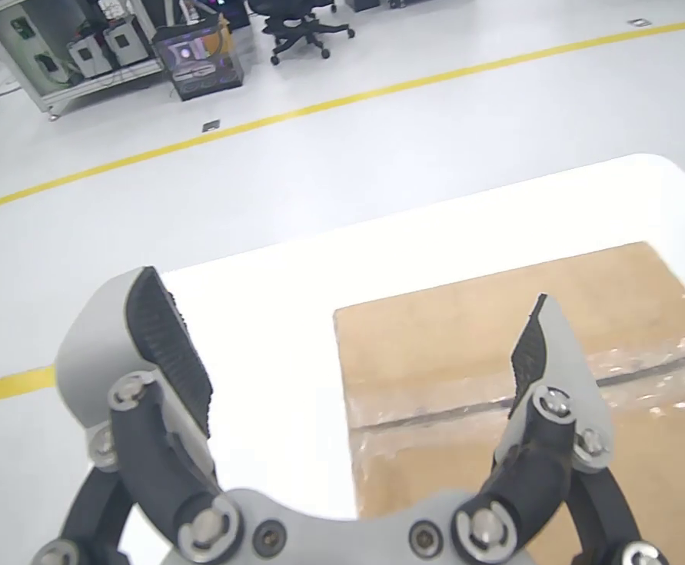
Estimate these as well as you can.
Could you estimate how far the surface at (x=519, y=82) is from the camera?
2.011 m.

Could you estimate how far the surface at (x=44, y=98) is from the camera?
2.751 m.

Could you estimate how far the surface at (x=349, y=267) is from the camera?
0.601 m.

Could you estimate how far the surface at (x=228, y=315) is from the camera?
0.588 m.

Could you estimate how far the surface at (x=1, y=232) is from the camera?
2.022 m.

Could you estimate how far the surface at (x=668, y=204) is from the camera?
0.550 m.

